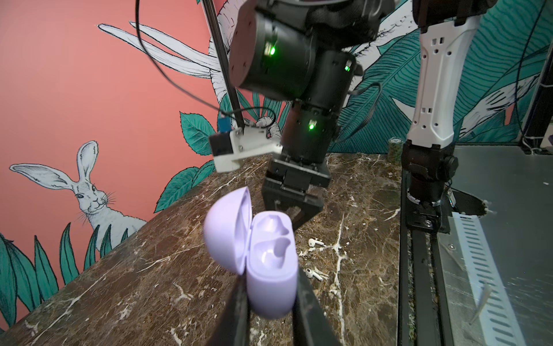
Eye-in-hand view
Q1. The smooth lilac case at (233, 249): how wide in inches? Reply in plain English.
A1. It's about 1.1 inches across.

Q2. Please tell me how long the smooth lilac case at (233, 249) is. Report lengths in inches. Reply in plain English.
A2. It measures roughly 1.8 inches.

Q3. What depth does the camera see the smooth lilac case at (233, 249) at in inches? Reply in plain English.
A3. 2.8 inches or so.

